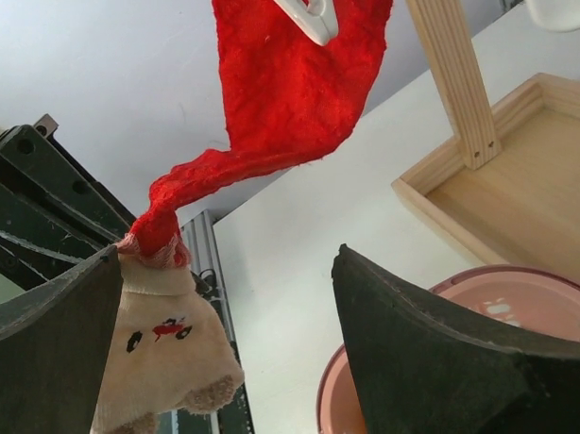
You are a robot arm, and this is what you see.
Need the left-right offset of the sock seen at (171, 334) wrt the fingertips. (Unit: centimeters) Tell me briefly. 2.5 centimeters to the left, approximately.
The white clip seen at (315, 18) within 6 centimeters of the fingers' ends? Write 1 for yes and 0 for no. 0
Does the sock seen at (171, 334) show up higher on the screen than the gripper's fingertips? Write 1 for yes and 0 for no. 0.
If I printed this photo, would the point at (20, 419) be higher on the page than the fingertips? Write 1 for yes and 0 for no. 0.
